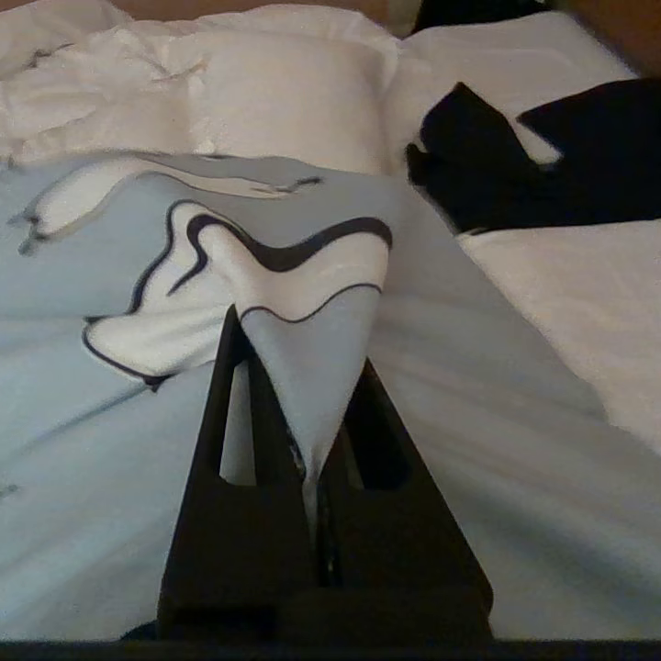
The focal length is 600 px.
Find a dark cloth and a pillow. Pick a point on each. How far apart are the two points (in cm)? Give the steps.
Dark cloth: pixel (628, 175), depth ~ 93.5 cm
Pillow: pixel (285, 90), depth ~ 105.6 cm
Offset across the image ~ 56.6 cm
Depth offset = 105.6 - 93.5 = 12.1 cm
Distance = sqrt(offset across the image**2 + depth offset**2) = sqrt(56.6**2 + 12.1**2) = 57.9 cm
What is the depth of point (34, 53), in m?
1.394
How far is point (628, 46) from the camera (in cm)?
112.7
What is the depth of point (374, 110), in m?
1.100
